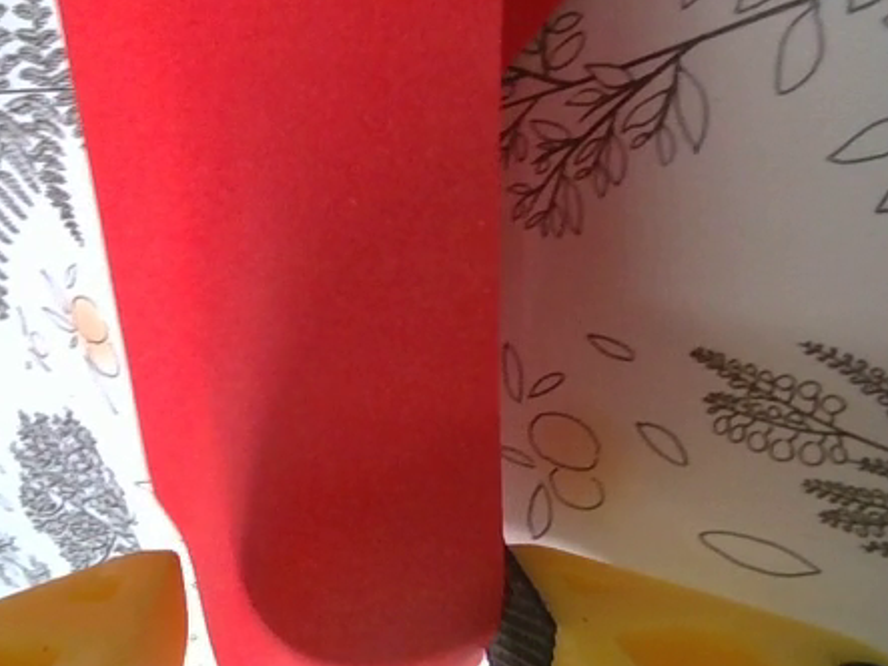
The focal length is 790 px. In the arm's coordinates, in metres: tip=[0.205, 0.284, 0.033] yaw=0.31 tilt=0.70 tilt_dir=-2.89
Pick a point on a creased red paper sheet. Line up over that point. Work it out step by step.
Creased red paper sheet: pixel (345, 524)
Spot straight below the gripper: (340, 580)
Gap right in the image ~ 0.004 m
Gap up in the image ~ 0.013 m
Image right, in the arm's axes = (cos(yaw), sin(yaw)) = (cos(0.31), sin(0.31)) = (0.952, 0.305)
Image up, in the arm's axes = (-sin(yaw), cos(yaw)) = (-0.305, 0.952)
Move = gap right * image right + gap up * image up = 0.004 * (0.952, 0.305) + 0.013 * (-0.305, 0.952) = (0.000, 0.014) m
Goal = tip + move = (0.205, 0.284) + (0.000, 0.014) = (0.205, 0.298) m
Distance to move = sqrt(0.000**2 + 0.014**2) = 0.014 m
Already lined up (within 0.02 m)? 0.014 < 0.02, so yes
